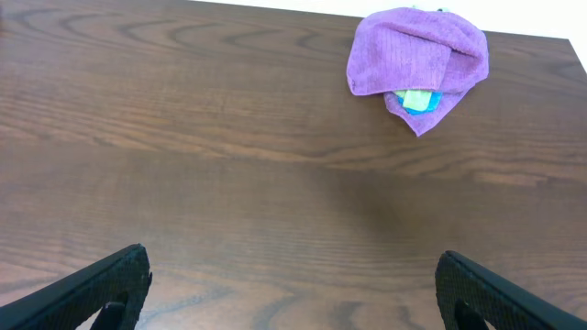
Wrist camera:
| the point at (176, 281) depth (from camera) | 14.1 inches |
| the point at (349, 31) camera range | 22.7 inches |
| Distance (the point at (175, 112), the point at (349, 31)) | 14.2 inches |
